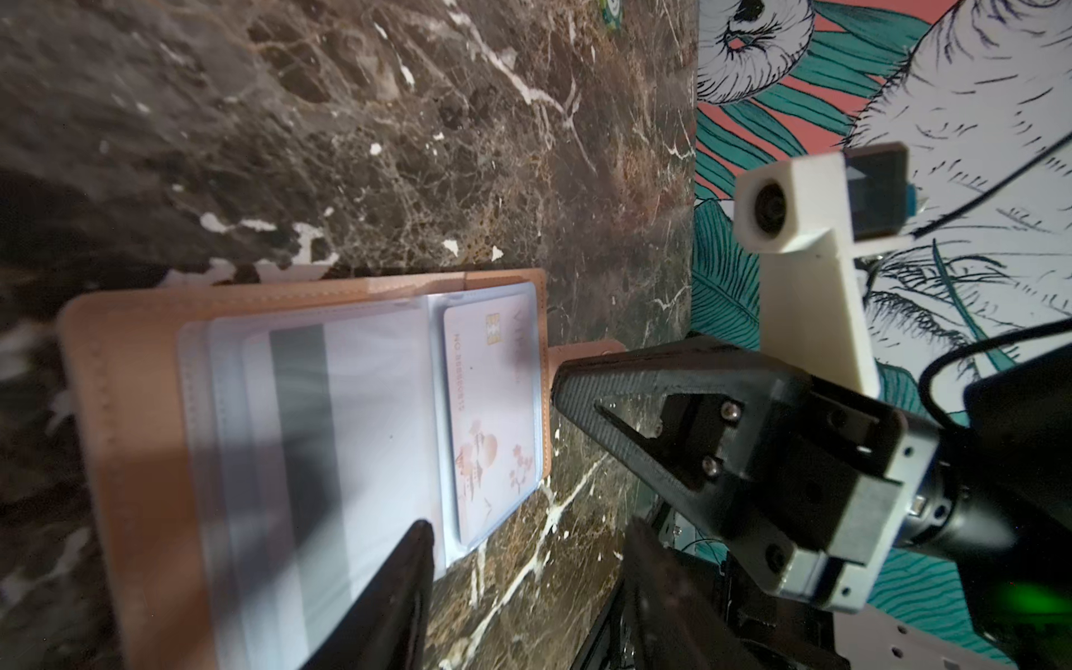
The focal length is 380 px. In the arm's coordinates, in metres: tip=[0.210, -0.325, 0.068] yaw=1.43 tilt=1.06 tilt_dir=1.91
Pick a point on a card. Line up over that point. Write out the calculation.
Card: at (489, 331)
Spot straight below the gripper: (400, 493)
Offset right in the image ≈ 0.042 m
Offset up in the image ≈ 0.045 m
Image right, in the arm's axes = (cos(yaw), sin(yaw)) = (cos(1.43), sin(1.43)) = (0.140, 0.990)
Image up, in the arm's axes = (-sin(yaw), cos(yaw)) = (-0.990, 0.140)
Move = offset right × image right + offset up × image up = 0.042 × (0.140, 0.990) + 0.045 × (-0.990, 0.140) = (-0.039, 0.048) m
New position = tip + move = (0.210, -0.325) + (-0.039, 0.048) = (0.171, -0.277) m
Length of the move = √((-0.039)² + 0.048²) = 0.062 m
Lined up before moving (within 0.02 m)? 0.062 ≥ 0.02, so no
